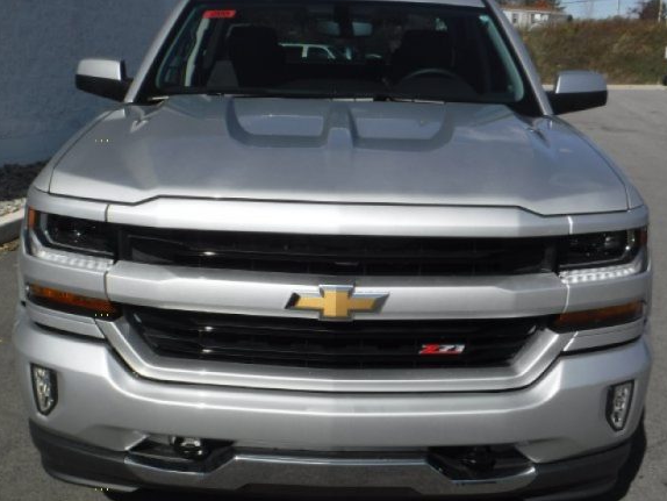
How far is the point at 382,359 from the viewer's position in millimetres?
2548

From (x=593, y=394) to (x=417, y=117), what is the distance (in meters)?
1.28

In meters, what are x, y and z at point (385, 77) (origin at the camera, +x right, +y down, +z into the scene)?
(0.24, -0.80, 4.19)

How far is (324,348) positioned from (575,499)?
3.07 ft

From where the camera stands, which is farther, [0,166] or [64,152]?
[0,166]

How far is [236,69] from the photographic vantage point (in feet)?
13.6

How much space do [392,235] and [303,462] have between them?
0.66m

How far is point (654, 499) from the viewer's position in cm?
320

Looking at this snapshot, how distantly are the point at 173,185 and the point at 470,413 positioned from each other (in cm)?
103

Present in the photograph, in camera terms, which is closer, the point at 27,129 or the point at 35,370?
the point at 35,370

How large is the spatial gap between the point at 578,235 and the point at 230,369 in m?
1.05

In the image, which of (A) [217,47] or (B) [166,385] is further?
(A) [217,47]

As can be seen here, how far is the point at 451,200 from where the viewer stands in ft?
8.23

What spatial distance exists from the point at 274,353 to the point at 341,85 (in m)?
1.83

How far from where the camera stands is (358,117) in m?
3.31

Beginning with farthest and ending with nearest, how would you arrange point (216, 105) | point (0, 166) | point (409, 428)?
point (0, 166) → point (216, 105) → point (409, 428)

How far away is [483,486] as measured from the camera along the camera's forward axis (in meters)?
2.57

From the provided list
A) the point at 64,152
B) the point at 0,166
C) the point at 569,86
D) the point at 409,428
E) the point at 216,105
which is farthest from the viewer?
the point at 0,166

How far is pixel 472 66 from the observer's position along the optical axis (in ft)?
14.2

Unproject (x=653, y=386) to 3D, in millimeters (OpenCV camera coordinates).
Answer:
(1499, 637, 4260)

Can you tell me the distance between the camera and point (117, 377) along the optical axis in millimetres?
2506

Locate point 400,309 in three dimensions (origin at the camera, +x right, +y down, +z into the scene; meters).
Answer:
(0.18, 0.16, 2.47)

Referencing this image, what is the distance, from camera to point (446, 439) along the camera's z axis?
247 cm
